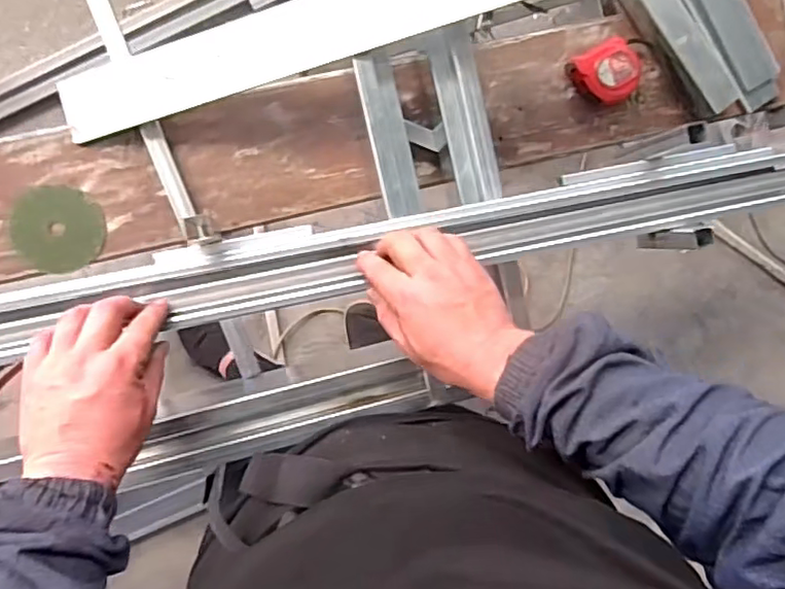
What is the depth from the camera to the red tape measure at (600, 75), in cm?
72.5
